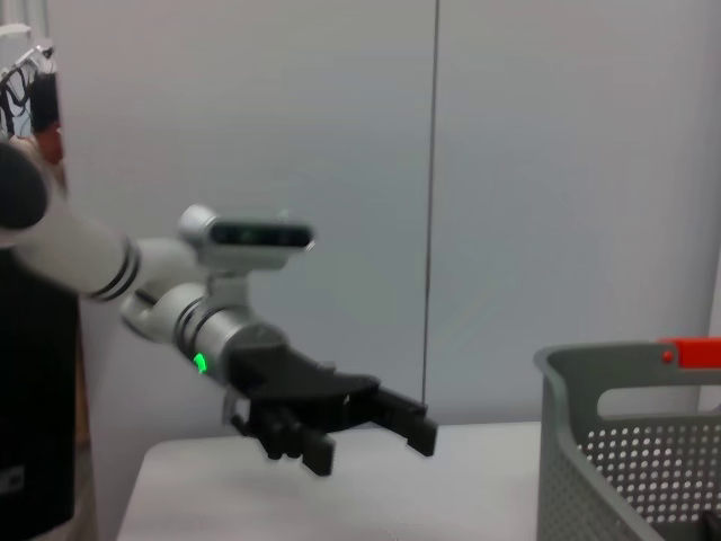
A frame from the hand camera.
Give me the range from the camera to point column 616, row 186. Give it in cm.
83cm
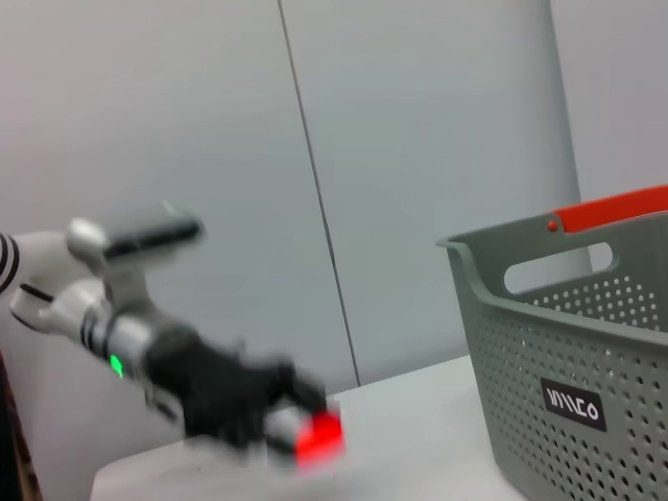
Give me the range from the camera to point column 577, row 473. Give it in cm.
39cm
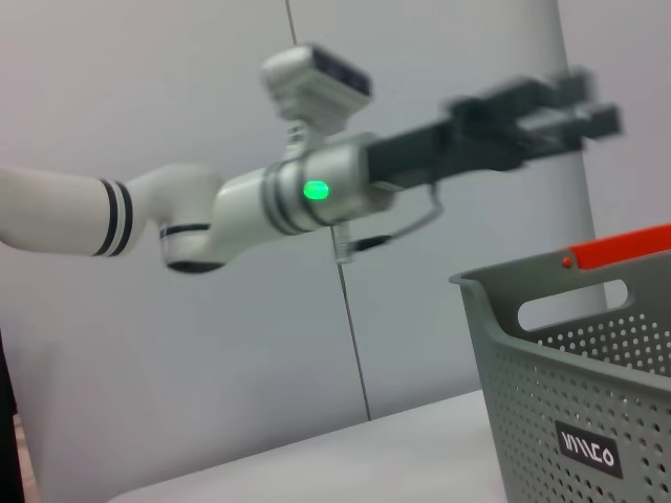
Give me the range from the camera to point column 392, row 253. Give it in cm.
85cm
